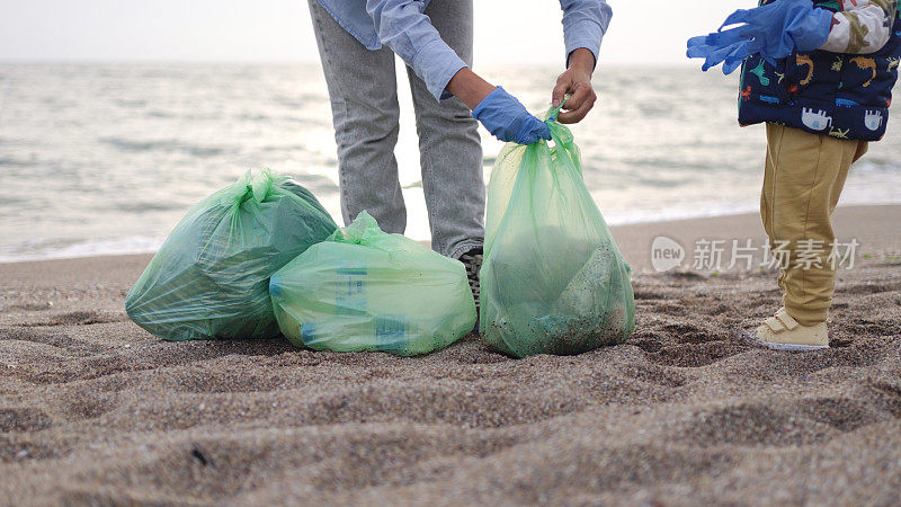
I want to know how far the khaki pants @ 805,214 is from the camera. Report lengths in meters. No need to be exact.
2.36 m.
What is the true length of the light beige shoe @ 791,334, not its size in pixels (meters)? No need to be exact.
0.17 m.
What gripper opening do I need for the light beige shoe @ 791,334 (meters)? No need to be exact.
0.08 m.
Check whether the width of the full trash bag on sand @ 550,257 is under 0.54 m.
Yes.
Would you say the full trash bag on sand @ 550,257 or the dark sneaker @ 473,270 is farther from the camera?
The dark sneaker.
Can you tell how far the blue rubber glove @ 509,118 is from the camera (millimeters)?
2284 mm.
